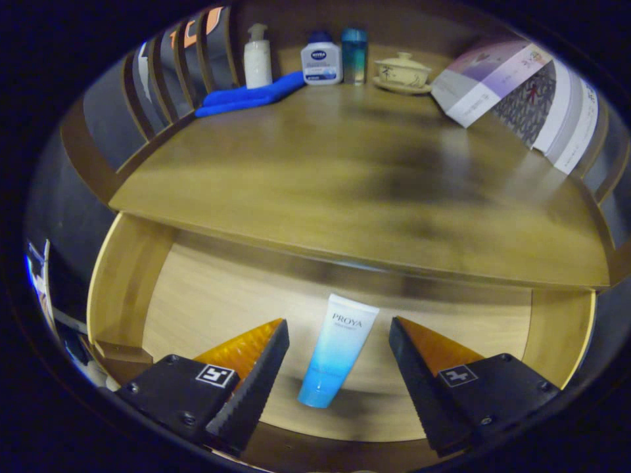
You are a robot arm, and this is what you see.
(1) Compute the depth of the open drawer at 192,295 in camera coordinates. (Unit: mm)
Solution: 212 mm
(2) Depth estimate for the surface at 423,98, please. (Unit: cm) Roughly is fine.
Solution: 20 cm
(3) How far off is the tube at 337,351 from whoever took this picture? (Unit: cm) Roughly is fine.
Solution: 16 cm
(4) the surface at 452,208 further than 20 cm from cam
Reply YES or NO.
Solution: NO
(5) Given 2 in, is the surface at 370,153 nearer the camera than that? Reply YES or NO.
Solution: NO
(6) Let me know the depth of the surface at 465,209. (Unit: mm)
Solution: 90 mm
